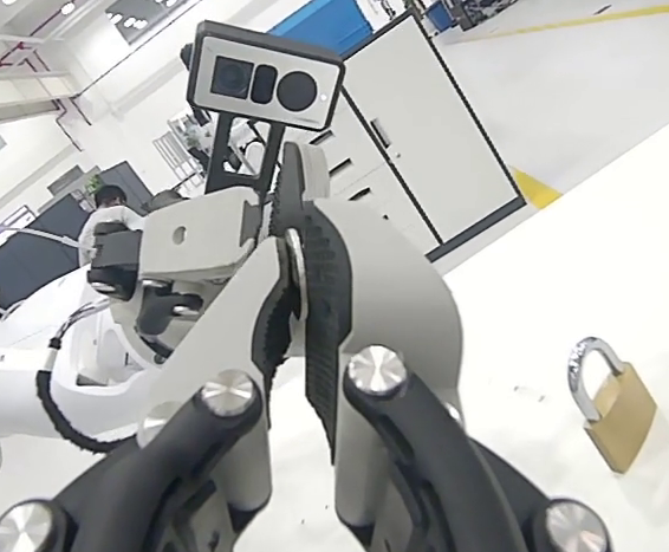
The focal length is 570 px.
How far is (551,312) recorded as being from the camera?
0.424 metres

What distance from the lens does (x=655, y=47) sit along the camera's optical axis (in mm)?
2948

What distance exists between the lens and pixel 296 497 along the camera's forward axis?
44.2cm

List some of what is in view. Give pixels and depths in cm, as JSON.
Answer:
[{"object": "white cabinet", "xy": [436, 140], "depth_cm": 222.9}, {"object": "brass padlock", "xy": [615, 413], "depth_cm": 28.6}]

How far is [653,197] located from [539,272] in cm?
10.4

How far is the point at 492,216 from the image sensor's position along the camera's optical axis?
2.331 m

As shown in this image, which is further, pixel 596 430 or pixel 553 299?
pixel 553 299

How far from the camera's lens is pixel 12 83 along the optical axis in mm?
5989

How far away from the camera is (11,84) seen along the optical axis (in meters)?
5.967

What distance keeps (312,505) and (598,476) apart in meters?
0.207

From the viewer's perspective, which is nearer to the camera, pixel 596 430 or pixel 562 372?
pixel 596 430

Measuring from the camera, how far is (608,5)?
14.011 ft

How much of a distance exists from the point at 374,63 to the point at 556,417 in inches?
77.98

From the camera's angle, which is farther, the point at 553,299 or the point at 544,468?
the point at 553,299

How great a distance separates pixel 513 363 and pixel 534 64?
429.2 centimetres

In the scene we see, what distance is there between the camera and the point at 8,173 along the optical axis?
5.827 meters

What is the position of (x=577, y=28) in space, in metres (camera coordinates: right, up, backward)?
(1.862, 1.873, -4.212)

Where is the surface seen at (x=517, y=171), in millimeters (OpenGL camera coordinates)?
(894, 509, -2734)
